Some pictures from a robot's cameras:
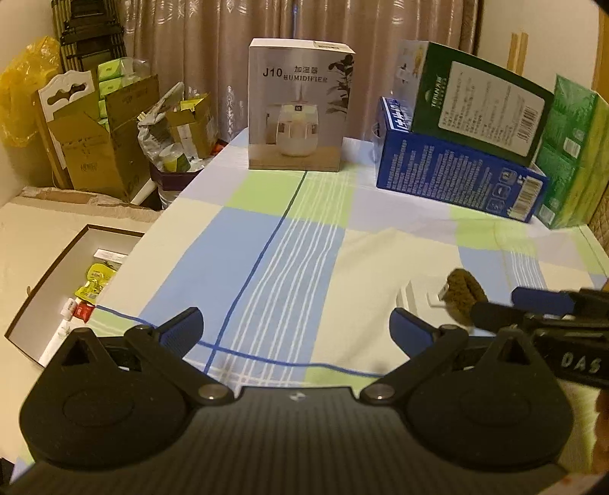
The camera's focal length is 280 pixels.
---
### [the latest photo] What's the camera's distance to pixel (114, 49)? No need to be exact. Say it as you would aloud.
One thousand ninety-two millimetres.

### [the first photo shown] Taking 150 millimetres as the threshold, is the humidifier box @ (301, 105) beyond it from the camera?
Yes.

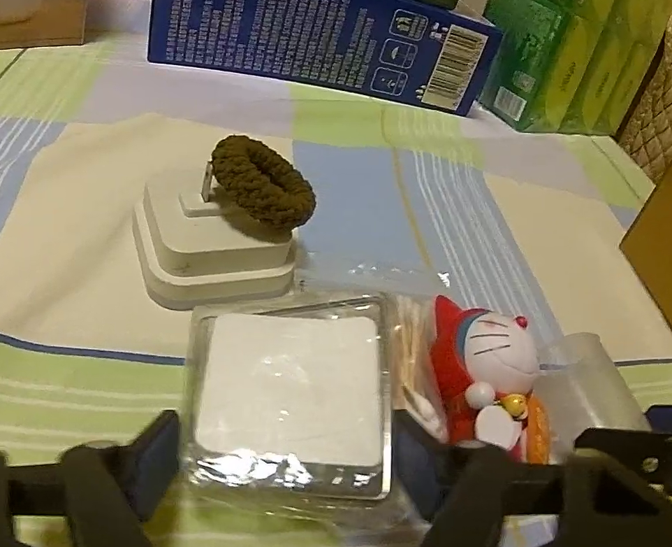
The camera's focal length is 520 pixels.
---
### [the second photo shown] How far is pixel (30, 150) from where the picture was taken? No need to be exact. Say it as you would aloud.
Two hundred forty-five millimetres.

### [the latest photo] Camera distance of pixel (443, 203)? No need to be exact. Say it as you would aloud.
Three hundred twenty-four millimetres.

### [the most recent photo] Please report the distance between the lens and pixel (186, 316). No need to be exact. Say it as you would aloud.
Two hundred one millimetres.

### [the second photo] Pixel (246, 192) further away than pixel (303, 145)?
No.

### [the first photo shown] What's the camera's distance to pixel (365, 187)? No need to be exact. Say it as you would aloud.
Three hundred eighty-five millimetres.

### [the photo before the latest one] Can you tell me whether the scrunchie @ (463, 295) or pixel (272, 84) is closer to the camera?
The scrunchie @ (463, 295).

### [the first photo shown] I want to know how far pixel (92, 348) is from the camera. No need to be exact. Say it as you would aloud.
Sixty-six millimetres.

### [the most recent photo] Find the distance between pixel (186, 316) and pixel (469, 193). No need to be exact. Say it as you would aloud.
Two hundred twenty millimetres.

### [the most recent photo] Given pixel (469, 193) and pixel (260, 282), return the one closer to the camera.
Pixel (260, 282).

